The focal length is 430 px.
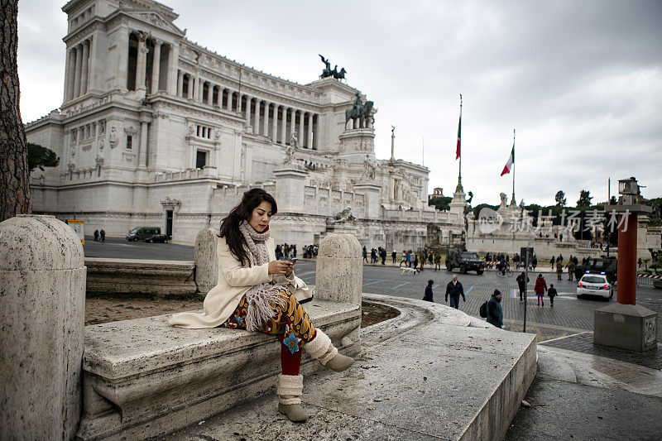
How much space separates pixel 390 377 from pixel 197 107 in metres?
44.5

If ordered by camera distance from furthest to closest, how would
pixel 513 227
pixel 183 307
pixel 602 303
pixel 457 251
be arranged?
1. pixel 513 227
2. pixel 457 251
3. pixel 602 303
4. pixel 183 307

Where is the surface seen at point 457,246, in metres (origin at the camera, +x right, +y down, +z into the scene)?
(12.45, 2.61, 42.28)

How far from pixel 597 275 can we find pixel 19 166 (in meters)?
19.7

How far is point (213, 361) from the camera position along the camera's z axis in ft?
9.98

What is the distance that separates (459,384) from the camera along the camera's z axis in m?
3.87

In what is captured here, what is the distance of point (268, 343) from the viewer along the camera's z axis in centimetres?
347

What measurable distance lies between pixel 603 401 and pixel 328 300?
3176mm

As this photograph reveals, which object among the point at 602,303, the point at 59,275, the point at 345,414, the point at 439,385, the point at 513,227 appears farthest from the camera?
the point at 513,227

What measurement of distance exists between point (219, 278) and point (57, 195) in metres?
51.5

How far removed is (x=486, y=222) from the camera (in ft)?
131

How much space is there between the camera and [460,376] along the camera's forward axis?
13.4ft

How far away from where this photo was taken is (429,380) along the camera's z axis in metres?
4.00

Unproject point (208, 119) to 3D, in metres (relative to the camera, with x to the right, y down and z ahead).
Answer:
(-12.98, -10.74, 45.59)

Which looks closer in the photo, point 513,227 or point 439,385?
point 439,385

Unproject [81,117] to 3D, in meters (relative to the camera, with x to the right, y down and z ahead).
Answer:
(-26.25, -10.80, 45.09)

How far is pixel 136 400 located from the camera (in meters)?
2.66

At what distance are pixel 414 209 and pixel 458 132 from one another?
32.1 feet

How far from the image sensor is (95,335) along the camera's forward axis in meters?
3.15

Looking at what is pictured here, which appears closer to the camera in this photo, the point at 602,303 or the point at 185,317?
the point at 185,317

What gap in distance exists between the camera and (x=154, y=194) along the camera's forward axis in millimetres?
40188

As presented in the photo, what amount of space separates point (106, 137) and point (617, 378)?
4501 centimetres

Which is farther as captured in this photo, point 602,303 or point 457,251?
point 457,251
